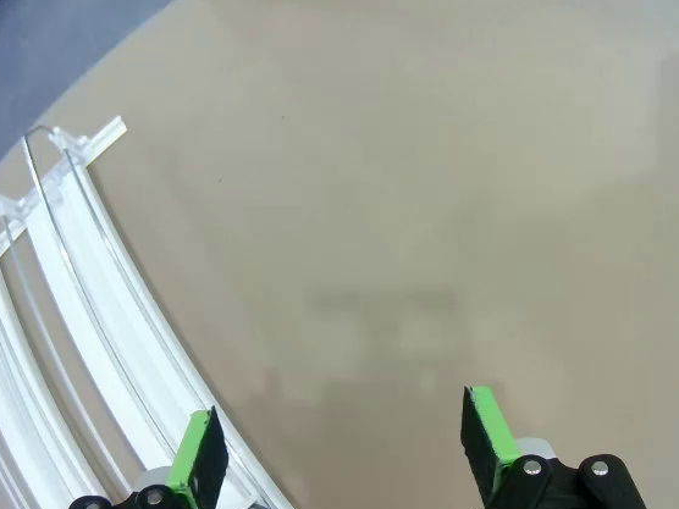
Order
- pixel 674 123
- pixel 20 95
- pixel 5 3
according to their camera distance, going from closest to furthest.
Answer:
pixel 674 123 < pixel 20 95 < pixel 5 3

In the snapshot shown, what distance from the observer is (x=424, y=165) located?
0.834 ft

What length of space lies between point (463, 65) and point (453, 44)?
0.02 meters

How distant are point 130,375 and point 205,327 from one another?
0.06 metres

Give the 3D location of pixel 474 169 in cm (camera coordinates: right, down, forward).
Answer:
(7.9, -5.0, 25.0)

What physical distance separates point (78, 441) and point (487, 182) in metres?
0.31

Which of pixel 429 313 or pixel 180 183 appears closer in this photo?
pixel 429 313

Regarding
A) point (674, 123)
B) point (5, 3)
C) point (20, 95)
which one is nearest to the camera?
point (674, 123)

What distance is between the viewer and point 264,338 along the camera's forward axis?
0.815 ft

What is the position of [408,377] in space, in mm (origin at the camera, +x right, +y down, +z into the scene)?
(38, 67, 236)

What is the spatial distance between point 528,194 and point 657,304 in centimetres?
10.9

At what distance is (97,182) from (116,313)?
0.10 m

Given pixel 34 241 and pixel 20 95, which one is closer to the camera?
pixel 34 241

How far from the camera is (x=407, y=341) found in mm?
239

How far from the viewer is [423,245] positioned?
24.7 cm

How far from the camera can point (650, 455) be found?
0.684ft

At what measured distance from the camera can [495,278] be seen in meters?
0.24

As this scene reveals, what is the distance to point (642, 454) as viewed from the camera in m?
0.21

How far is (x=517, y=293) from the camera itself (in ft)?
0.78

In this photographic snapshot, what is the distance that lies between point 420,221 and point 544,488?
18.1 cm

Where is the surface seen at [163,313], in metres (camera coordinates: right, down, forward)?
(-0.108, 0.036, 0.256)

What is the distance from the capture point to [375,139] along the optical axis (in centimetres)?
26.0

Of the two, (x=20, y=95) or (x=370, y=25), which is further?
(x=20, y=95)
